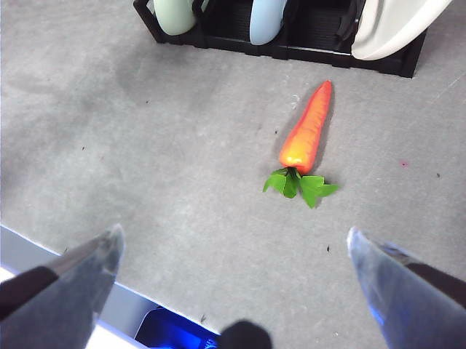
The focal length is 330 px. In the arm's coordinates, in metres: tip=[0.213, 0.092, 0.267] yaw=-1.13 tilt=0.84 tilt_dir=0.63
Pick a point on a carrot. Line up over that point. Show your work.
Carrot: at (309, 130)
Spot straight below the gripper: (286, 297)
Offset right in the image ≈ 0.042 m
Offset up in the image ≈ 0.186 m
Image right, in the arm's axes = (cos(yaw), sin(yaw)) = (cos(-1.13), sin(-1.13)) = (0.427, -0.904)
Image up, in the arm's axes = (-sin(yaw), cos(yaw)) = (0.904, 0.427)
Move = offset right × image right + offset up × image up = 0.042 × (0.427, -0.904) + 0.186 × (0.904, 0.427) = (0.186, 0.041) m
Target = tip + move = (0.213, 0.092) + (0.186, 0.041) = (0.399, 0.133) m
Length of the move = √(0.186² + 0.041²) = 0.190 m
Lined up before moving (within 0.02 m)? 0.190 ≥ 0.02, so no
